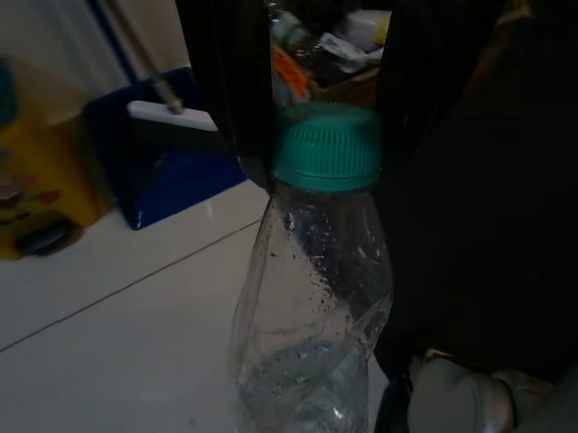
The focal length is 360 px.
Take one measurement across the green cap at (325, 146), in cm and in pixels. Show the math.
Real size ~ 2.6 cm
Endpoints: (276, 142), (382, 152)
Size in the image = sqrt((382 - 276)**2 + (152 - 142)**2) = 106 px
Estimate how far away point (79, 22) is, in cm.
60.7
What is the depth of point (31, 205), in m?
0.577
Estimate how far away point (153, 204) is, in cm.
72.3
